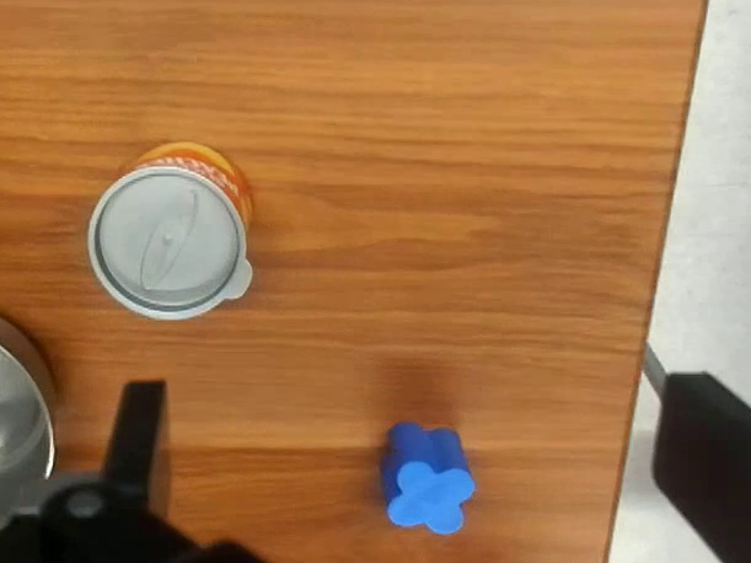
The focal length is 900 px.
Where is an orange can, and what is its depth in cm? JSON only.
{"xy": [169, 244], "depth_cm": 37.8}
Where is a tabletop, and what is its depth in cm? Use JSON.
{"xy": [403, 54], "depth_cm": 39.1}
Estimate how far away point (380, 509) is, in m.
0.477
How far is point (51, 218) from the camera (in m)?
0.428
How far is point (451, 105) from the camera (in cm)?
39.8
